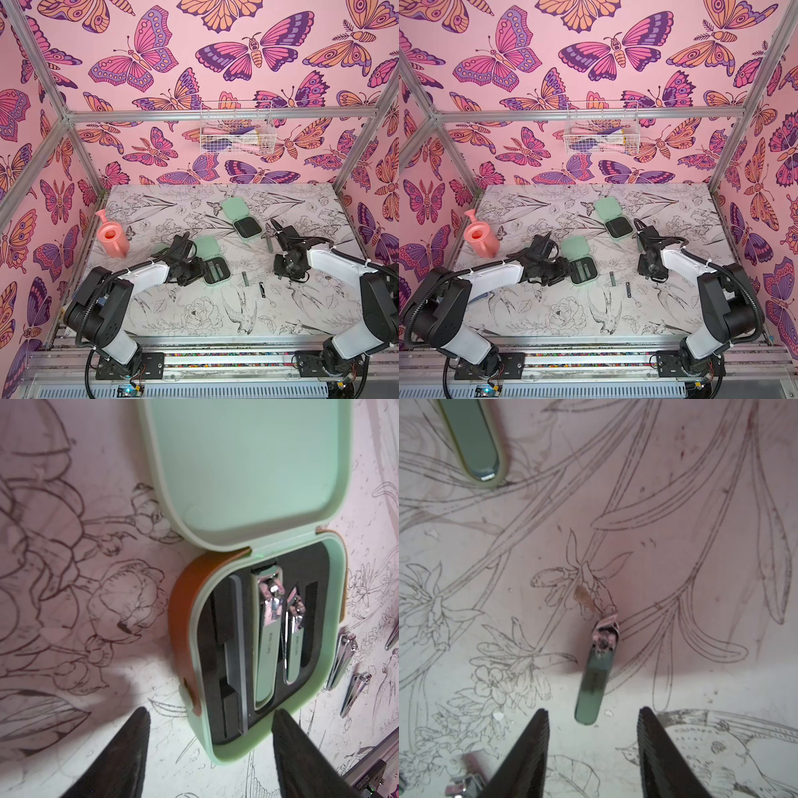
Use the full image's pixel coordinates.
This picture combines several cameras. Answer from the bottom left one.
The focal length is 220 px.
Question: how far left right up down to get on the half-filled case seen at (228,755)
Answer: Translate 0.9 cm right and 4.0 cm down.

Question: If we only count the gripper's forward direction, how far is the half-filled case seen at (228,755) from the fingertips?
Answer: The half-filled case seen at (228,755): 0.9 cm.

